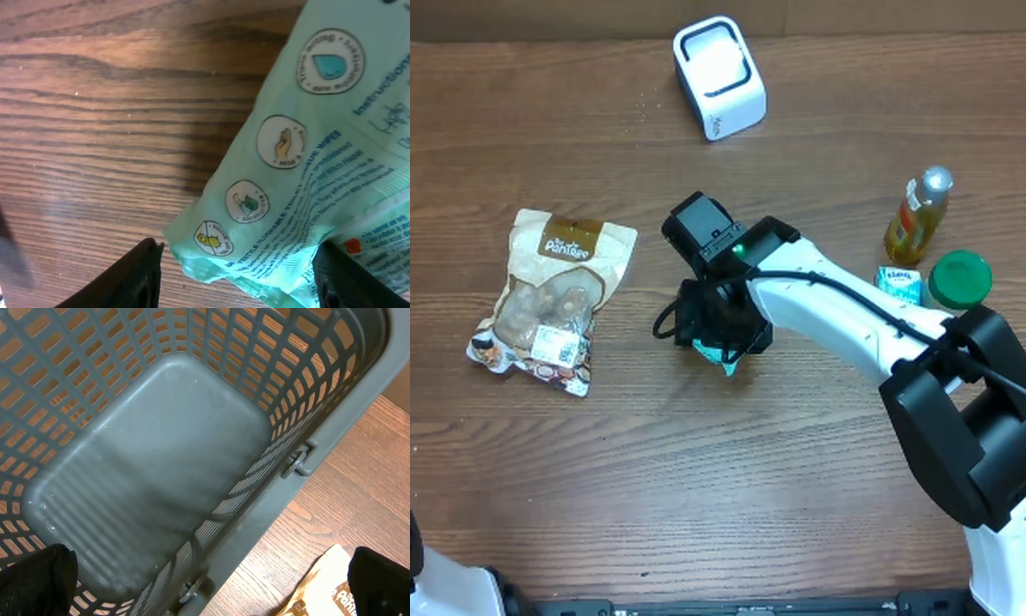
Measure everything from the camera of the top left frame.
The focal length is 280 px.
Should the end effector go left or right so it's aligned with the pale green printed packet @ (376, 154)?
Right
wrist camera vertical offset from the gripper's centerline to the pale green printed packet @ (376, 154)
Up 4.2 cm
